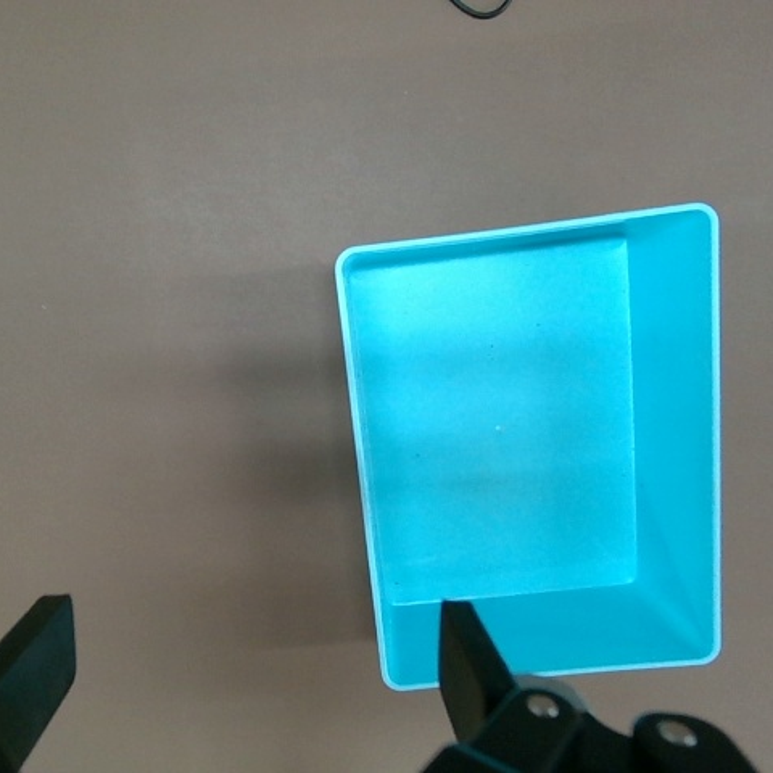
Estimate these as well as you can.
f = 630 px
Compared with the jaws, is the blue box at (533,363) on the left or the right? right
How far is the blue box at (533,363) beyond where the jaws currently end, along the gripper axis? about 34.4 cm
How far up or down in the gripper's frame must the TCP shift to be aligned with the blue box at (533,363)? up by 4.1 cm
